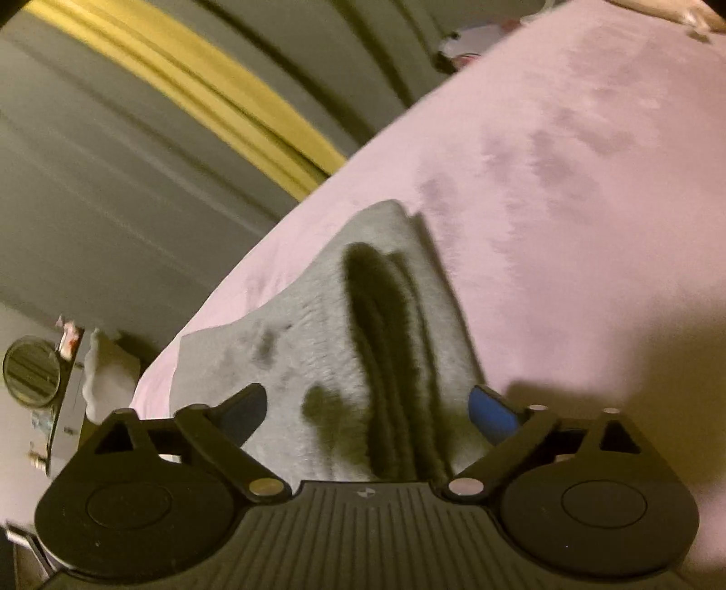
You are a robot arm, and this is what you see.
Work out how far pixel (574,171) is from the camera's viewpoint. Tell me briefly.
Pixel (574,171) sits 18 centimetres from the camera.
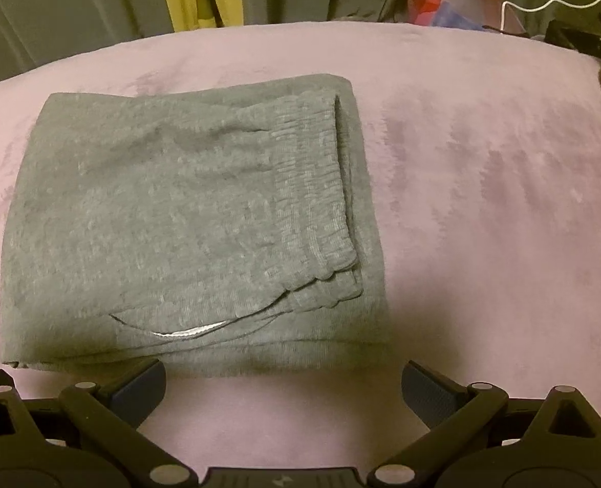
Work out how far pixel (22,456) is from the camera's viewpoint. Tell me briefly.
Pixel (22,456) sits 5 centimetres from the camera.
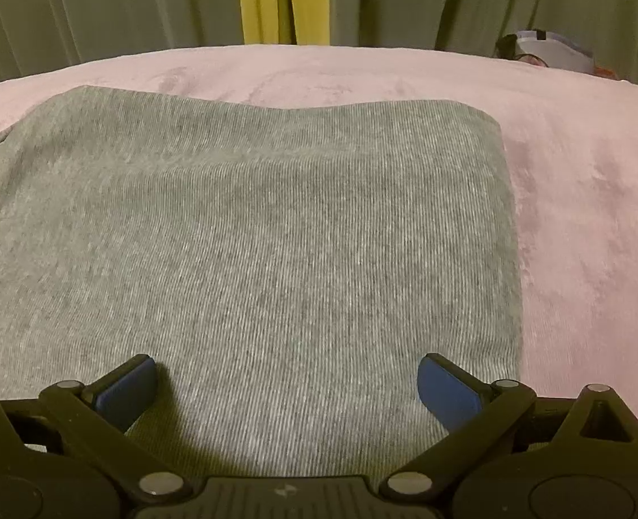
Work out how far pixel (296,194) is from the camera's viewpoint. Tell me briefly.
Pixel (296,194) sits 17 centimetres from the camera.
